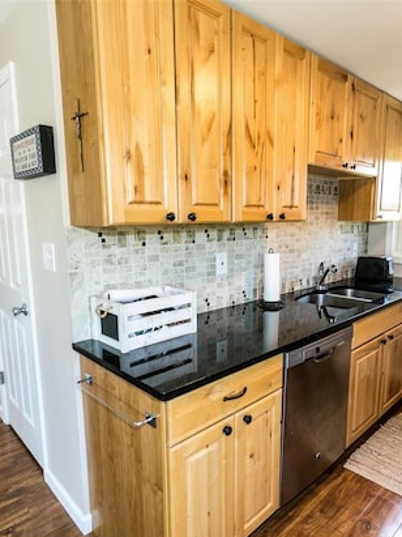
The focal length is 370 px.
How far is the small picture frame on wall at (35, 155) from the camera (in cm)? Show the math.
Edges: (33, 126), (33, 178)
Physical span: about 22.1 cm
Apparent span = 178 - 126 = 52 px
Distance = focal length * physical span / apparent span = 370 * 22.1 / 52 = 157.3 cm
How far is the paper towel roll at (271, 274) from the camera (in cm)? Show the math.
Edges: (272, 252), (271, 302)
Physical span: about 31.3 cm
Apparent span = sqrt((272 - 271)^2 + (302 - 252)^2) = 50 px
Distance = focal length * physical span / apparent span = 370 * 31.3 / 50 = 231.6 cm
